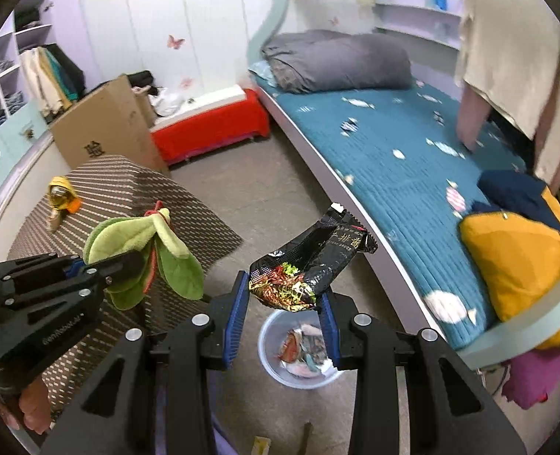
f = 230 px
The bin at (x=299, y=347) and the wrapper at (x=310, y=262) are 699mm apart.
The point at (x=229, y=213) and the point at (x=477, y=249) are 1102mm apart.
The point at (x=284, y=166) and the point at (x=118, y=229) are 1311mm apart.
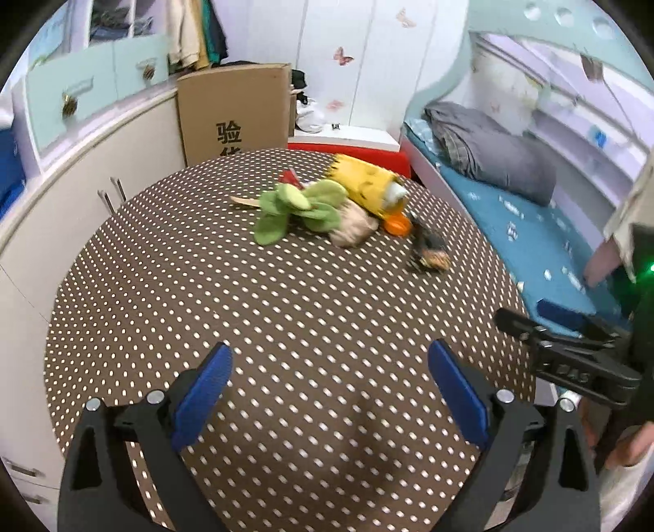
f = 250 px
The green plush at (x=294, y=206) and the yellow bag at (x=368, y=181) are 84mm apart.
The dark snack wrapper at (x=428, y=251) and the dotted table at (x=245, y=306) are 187mm apart.
The point at (x=371, y=267) and the point at (x=272, y=268) are 95mm apart.
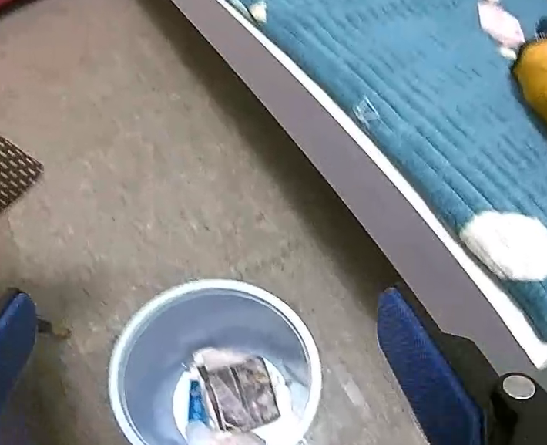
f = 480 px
The point at (x=517, y=395) and the bin at (x=143, y=366) are 599mm apart.
The point at (x=139, y=101) and the point at (x=260, y=374) are 715mm apart.
The point at (x=541, y=80) and the point at (x=228, y=318) are 507mm apart.
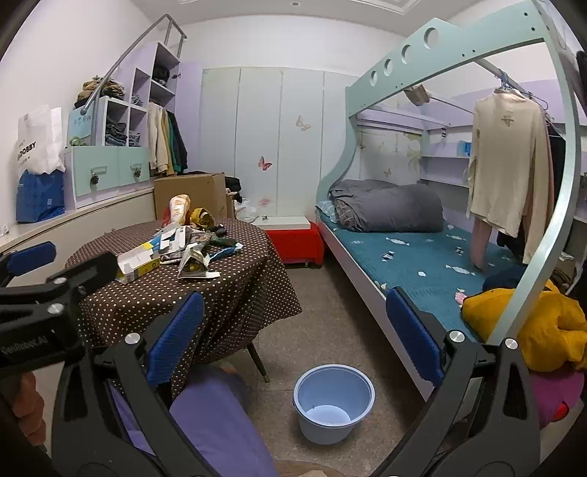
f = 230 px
The light blue bucket at (x=332, y=402) and the red stool at (x=294, y=242) are 1305mm apart.
The point at (x=325, y=345) and the point at (x=428, y=97) are 1527mm apart.
The point at (x=339, y=150) and the point at (x=191, y=319) are 2141mm apart.
